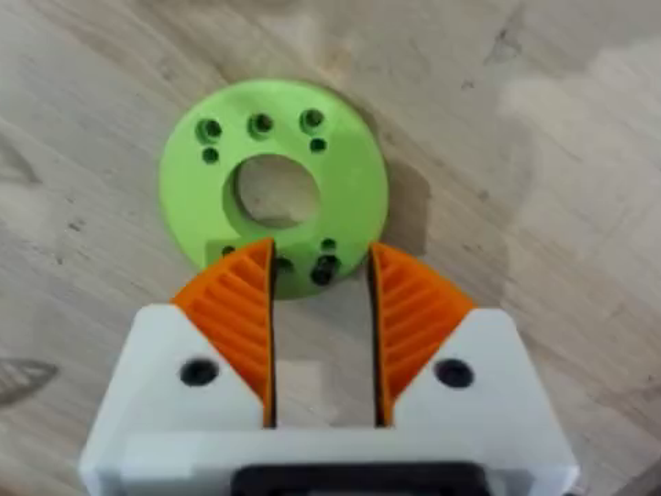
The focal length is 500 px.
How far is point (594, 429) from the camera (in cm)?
24.7
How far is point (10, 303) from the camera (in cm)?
24.3
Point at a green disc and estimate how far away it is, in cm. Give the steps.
Pixel: (269, 116)
Opposite edges: (167, 142), (382, 224)
Size in the image = sqrt((382 - 167)^2 + (224 - 142)^2) = 230 px
Physical size: about 8.9 cm
Distance from the camera = focal length * physical size / size in the image = 500 * 8.9 / 230 = 19.3 cm
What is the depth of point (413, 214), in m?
0.210
